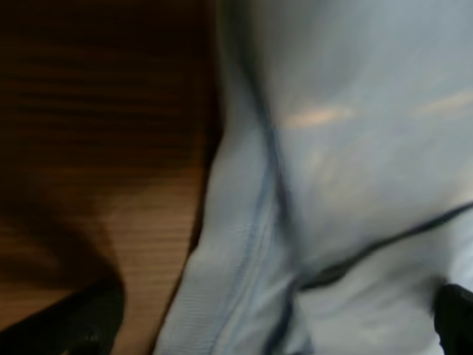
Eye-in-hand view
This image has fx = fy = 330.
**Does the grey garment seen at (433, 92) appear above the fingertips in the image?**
yes

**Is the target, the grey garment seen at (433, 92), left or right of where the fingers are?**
right

